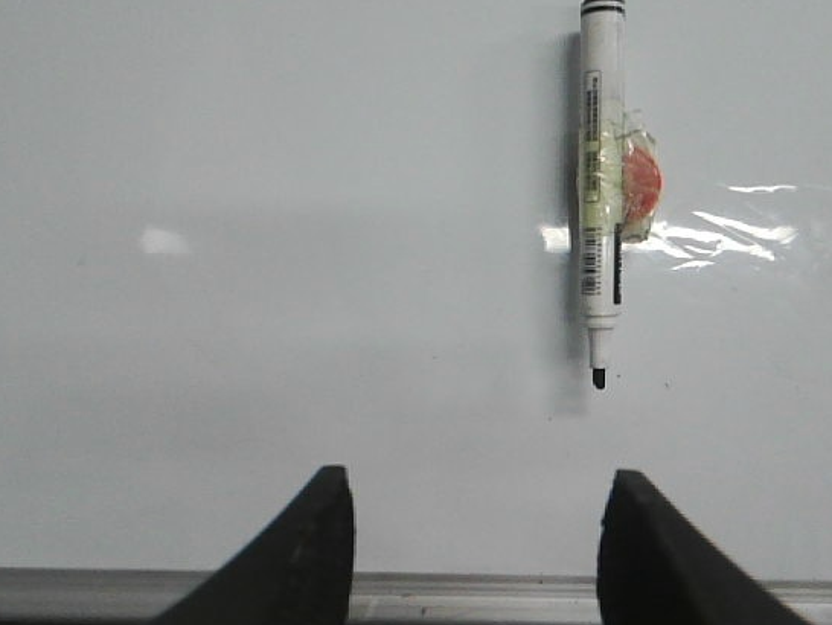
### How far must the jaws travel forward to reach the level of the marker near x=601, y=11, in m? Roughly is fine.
0.18 m.

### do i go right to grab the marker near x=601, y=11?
Yes

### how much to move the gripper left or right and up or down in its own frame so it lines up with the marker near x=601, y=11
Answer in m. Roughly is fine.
0.04 m right, then 0.08 m up.

